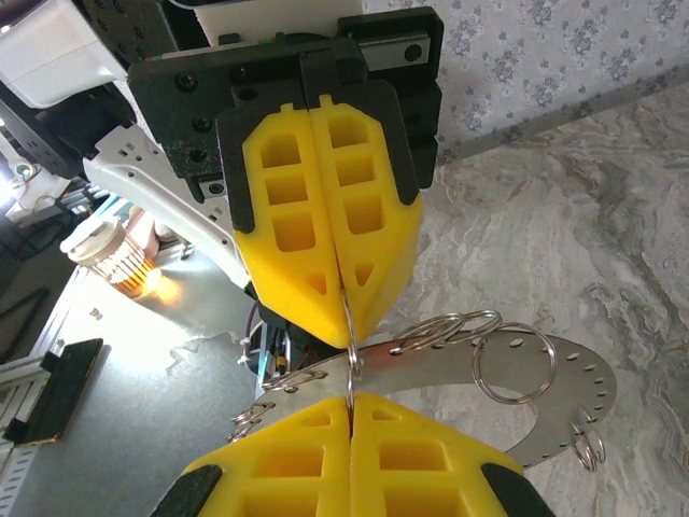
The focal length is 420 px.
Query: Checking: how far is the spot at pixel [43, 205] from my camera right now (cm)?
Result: 113.8
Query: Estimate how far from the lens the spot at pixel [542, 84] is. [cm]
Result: 66.1
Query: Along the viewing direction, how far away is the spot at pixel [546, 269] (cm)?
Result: 48.5
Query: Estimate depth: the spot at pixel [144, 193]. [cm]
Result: 39.4
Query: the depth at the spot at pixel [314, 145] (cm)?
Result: 11.5
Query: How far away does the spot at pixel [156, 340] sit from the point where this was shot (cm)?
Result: 63.8
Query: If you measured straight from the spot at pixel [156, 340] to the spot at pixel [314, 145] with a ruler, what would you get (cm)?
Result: 61.4
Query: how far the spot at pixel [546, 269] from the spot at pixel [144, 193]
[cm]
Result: 43.8
